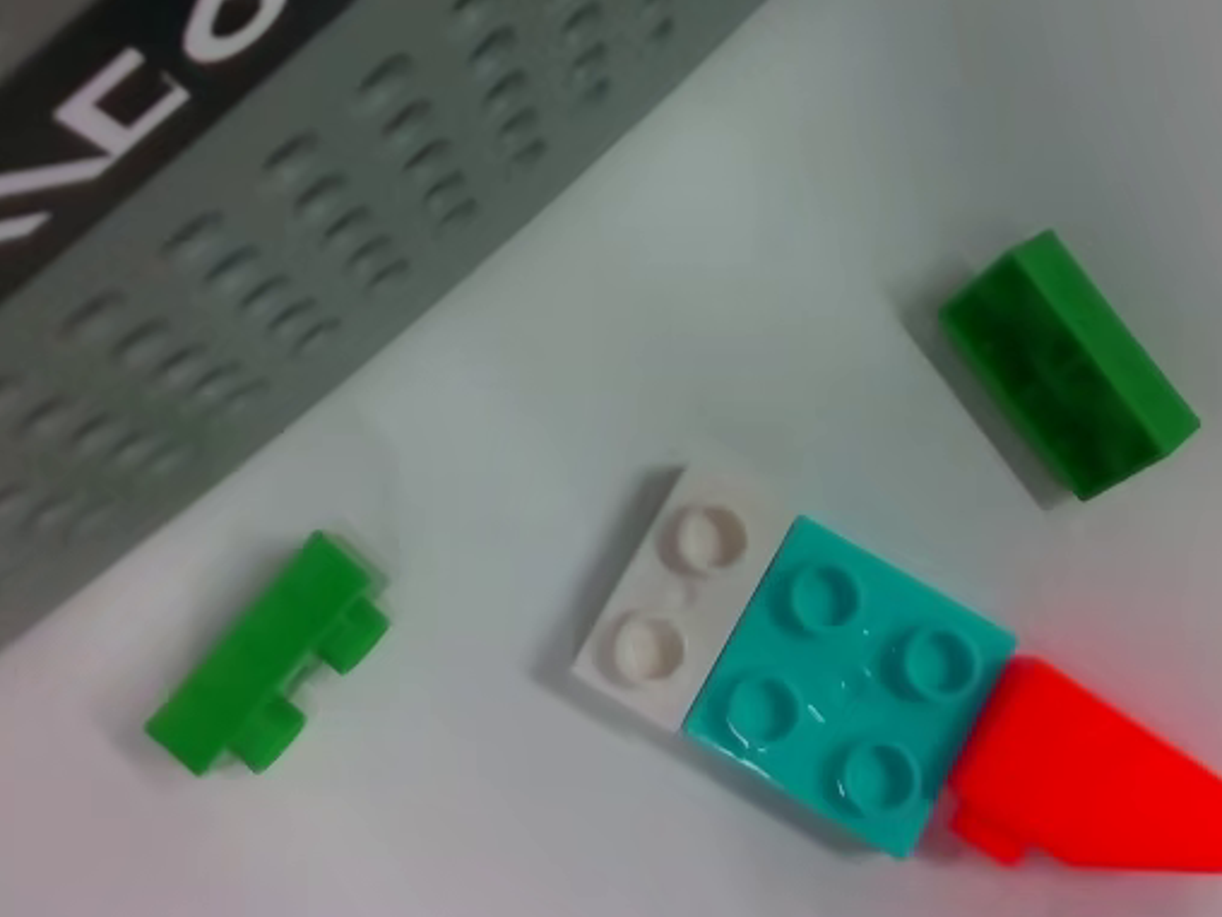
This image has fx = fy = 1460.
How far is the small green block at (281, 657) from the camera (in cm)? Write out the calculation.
Physical size ~ 3.2 cm
Edges: (188, 767), (364, 562)
Size in the image = sqrt((364 - 188)**2 + (767 - 562)**2) = 270 px
Depth = focal length * physical size / size in the image = 1460 * 3.2 / 270 = 17.3 cm
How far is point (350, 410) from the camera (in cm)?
19.6
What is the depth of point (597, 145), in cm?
19.4
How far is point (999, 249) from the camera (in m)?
0.197
